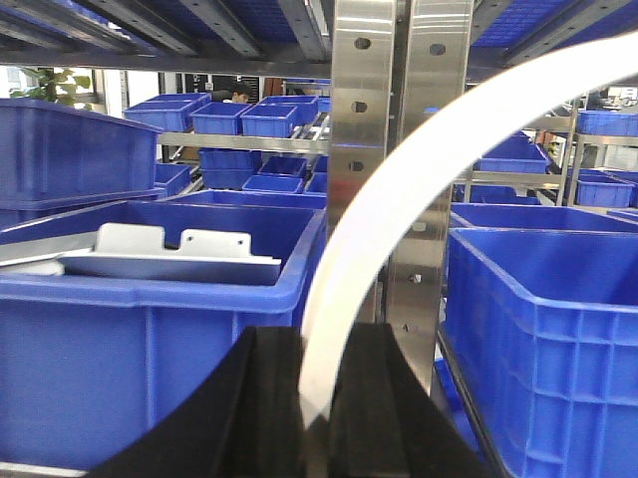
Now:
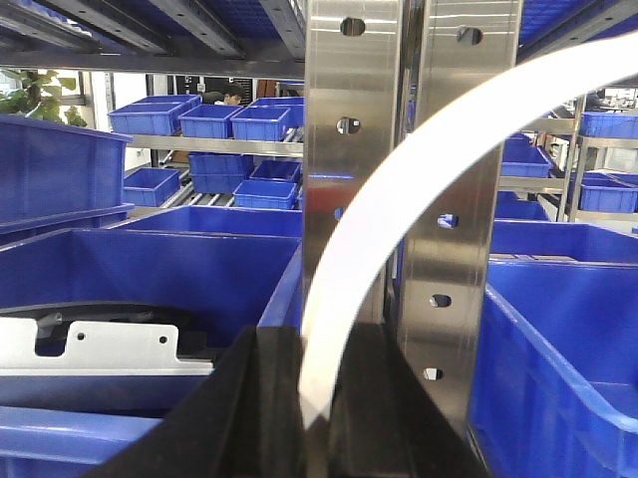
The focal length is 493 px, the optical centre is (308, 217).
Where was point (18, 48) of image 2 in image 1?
[66, 49]
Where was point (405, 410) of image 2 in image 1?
on the gripper
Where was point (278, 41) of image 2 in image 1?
[295, 44]
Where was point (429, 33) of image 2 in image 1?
[416, 45]
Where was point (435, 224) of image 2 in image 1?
hidden
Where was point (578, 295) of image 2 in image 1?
[548, 258]
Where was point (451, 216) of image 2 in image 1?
hidden
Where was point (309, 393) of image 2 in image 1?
moved
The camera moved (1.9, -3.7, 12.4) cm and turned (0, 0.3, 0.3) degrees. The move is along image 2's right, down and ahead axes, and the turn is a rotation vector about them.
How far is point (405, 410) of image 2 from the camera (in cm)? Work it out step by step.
In image 1: it moves with the camera, so can't triangulate
Estimated depth ~ 8.1 cm
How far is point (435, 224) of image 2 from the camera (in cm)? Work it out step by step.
In image 1: hidden, so can't triangulate
Estimated depth ~ 27.3 cm
